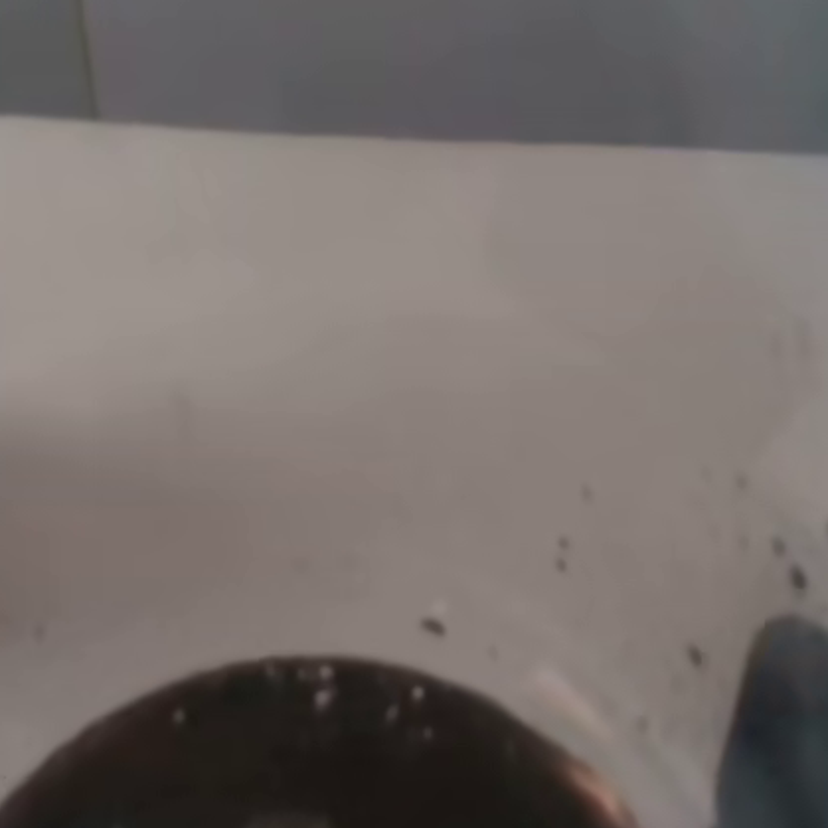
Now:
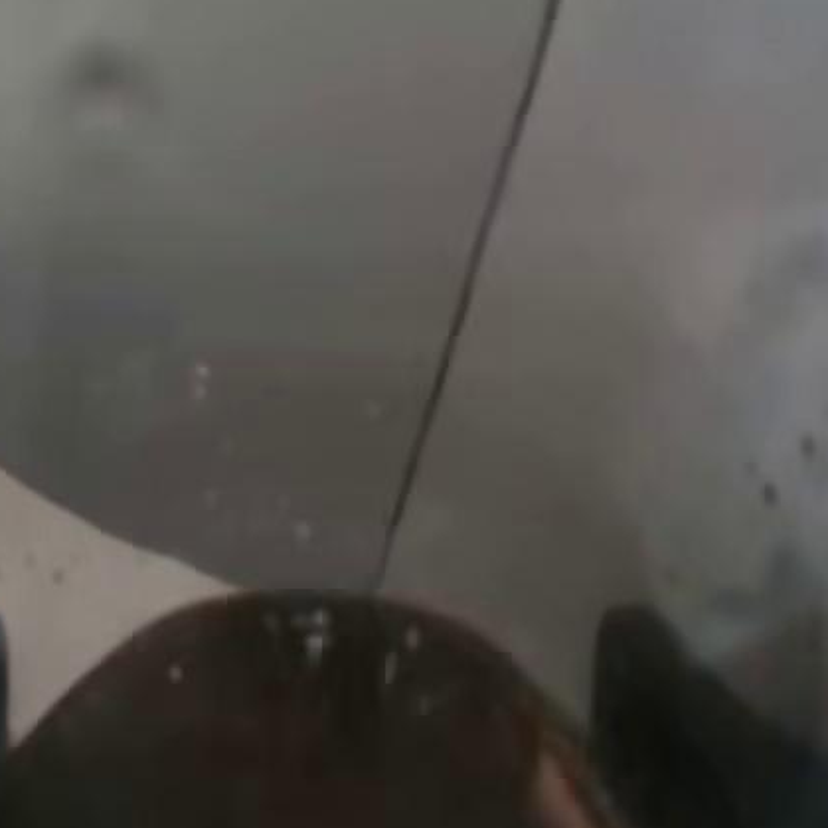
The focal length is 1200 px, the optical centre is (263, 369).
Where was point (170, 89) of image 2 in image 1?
out of view
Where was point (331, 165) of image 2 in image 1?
out of view
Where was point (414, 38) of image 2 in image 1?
out of view
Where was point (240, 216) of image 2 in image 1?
out of view
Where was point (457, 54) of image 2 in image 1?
out of view
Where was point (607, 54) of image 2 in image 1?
out of view
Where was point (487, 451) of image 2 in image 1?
out of view
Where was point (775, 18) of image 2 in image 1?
out of view
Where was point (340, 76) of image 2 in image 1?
out of view
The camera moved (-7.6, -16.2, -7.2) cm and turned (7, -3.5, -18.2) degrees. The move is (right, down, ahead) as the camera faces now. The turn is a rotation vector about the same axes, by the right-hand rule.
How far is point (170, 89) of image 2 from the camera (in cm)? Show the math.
Same point in image 1: out of view, so can't triangulate
Depth ≈ 55.2 cm
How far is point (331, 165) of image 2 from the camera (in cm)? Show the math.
Same point in image 1: out of view, so can't triangulate
Depth ≈ 54.4 cm
